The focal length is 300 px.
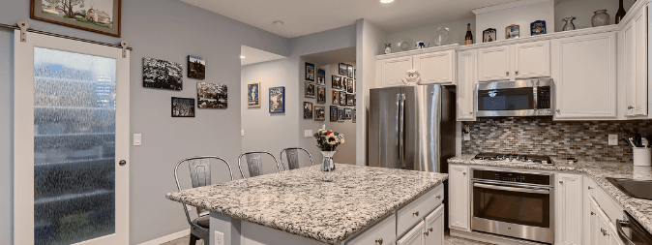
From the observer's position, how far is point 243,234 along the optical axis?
1.42 metres

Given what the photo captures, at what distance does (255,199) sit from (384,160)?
2304 millimetres

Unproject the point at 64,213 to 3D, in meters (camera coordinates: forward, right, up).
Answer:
(2.50, -2.17, -0.75)

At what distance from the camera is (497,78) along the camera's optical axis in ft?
10.7

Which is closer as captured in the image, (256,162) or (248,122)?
(256,162)

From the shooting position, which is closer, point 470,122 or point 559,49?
point 559,49

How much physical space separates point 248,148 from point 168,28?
8.36 feet

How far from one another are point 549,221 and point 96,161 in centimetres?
412

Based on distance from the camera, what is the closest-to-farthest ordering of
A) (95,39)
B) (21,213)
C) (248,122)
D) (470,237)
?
(21,213)
(95,39)
(470,237)
(248,122)

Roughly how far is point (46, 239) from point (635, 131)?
5.27 metres

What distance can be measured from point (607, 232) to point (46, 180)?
4025mm

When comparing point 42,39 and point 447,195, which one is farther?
point 447,195

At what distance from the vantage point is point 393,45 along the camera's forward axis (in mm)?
4348

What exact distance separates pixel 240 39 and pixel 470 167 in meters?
3.18

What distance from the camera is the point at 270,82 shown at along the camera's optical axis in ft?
16.6

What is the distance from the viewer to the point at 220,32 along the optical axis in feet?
12.3

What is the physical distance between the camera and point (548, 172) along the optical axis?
2.75 m

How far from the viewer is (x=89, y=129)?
2615mm

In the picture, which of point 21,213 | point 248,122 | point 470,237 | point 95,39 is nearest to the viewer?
point 21,213

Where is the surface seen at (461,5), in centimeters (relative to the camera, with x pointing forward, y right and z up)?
(338, 152, 131)

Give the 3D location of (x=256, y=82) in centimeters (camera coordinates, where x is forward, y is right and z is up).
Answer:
(528, -121, 69)

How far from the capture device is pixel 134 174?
9.62 ft

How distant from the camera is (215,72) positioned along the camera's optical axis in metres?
3.67
